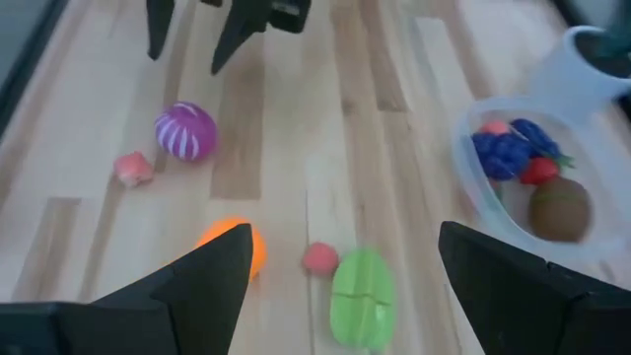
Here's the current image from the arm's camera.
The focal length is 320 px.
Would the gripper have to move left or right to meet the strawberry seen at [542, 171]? Right
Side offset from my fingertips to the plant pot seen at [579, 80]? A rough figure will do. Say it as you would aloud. Right: two hundred eighty-nine millimetres
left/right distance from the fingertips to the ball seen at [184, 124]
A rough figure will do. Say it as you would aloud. Left: one hundred twenty-one millimetres
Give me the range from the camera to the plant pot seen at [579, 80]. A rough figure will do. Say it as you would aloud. Three hundred sixty-three millimetres
